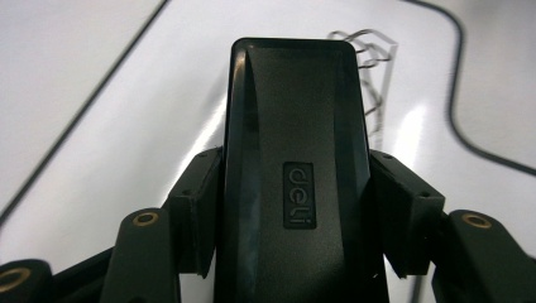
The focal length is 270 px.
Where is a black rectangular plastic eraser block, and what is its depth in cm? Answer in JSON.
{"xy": [298, 249], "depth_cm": 7.0}
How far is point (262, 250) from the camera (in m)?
0.07
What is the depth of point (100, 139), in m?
0.12
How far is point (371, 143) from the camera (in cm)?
12.2
